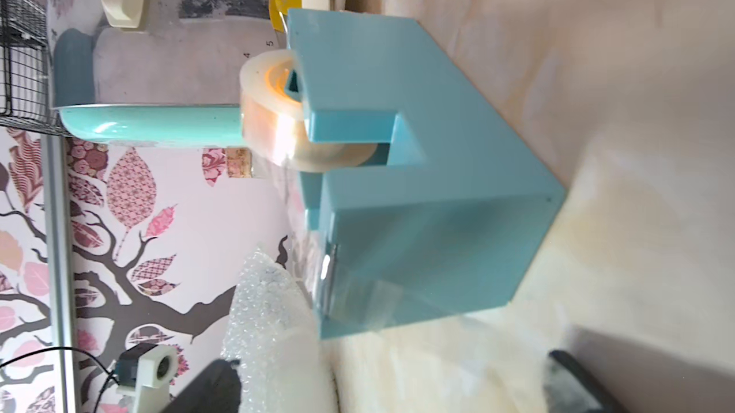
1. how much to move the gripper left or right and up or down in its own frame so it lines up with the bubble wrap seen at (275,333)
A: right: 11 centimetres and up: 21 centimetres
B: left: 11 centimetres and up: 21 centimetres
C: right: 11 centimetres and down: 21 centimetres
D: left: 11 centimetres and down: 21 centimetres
D
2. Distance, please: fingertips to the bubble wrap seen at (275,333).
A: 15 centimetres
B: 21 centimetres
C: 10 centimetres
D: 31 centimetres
D
